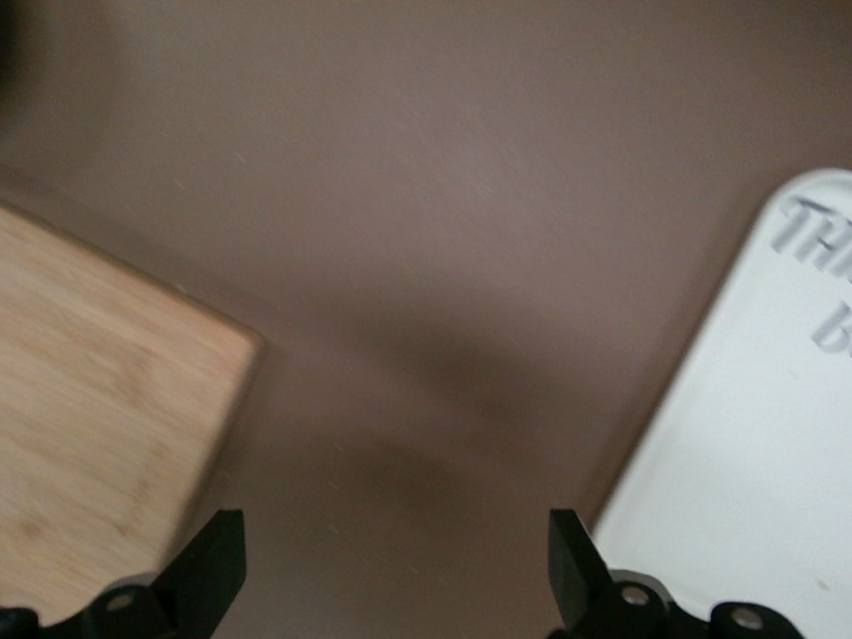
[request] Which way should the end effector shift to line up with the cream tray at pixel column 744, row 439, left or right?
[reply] Right
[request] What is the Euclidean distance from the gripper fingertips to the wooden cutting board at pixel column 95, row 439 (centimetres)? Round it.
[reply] 24 cm
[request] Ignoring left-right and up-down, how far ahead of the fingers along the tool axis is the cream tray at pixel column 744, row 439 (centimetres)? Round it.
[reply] 13 cm
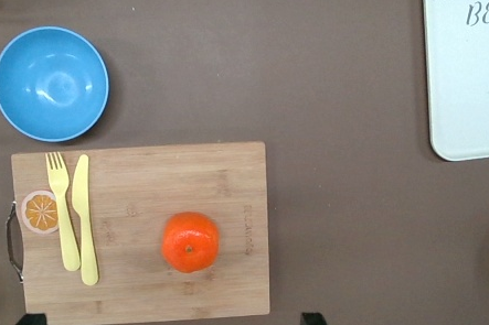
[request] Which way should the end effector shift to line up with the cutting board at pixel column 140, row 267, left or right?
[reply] Left
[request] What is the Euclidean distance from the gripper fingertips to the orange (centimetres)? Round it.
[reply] 35 cm
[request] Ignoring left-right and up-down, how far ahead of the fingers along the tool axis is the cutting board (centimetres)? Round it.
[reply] 40 cm
